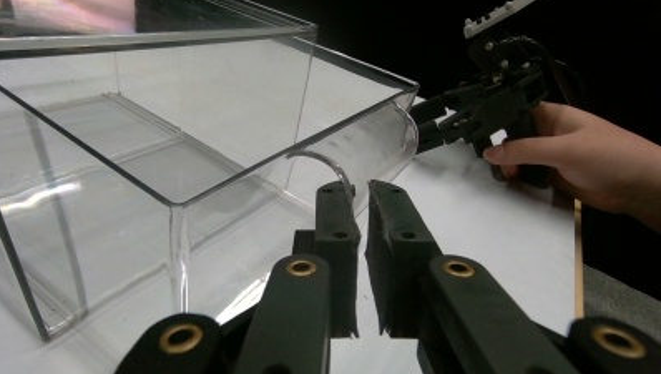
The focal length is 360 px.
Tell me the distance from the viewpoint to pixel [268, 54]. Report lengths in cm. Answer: 17.8 cm.
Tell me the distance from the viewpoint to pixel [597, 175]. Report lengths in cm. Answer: 29.9 cm.
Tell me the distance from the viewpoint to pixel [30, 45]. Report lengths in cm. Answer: 9.0 cm.
